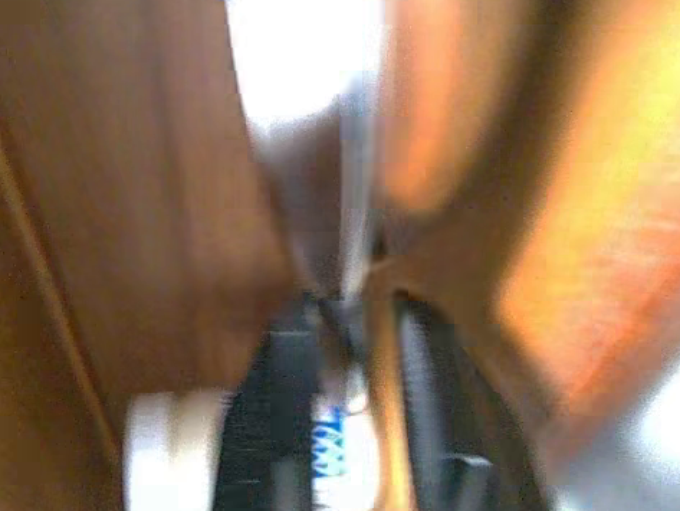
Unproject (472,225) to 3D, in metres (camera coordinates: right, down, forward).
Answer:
(0.030, -0.007, 0.131)

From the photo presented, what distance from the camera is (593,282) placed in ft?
0.34

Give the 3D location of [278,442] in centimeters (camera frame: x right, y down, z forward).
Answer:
(-0.9, 2.7, 8.0)

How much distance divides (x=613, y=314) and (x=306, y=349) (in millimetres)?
54

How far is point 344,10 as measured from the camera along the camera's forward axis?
0.265 ft

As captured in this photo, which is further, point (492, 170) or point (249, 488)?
point (492, 170)

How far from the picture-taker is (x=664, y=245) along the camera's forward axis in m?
0.09

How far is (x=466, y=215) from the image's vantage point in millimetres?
132

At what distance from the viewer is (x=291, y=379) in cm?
9.2

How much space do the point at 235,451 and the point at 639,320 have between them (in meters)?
0.07

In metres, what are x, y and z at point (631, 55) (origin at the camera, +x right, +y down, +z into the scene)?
(0.045, -0.031, 0.091)

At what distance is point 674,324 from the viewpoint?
10.7 centimetres

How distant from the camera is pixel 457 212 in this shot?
0.13 metres

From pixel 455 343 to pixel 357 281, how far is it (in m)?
0.02

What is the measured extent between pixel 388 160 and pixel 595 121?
4.1cm

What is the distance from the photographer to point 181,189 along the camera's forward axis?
270 millimetres

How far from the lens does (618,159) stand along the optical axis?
0.09m

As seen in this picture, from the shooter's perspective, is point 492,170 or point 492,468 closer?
point 492,468
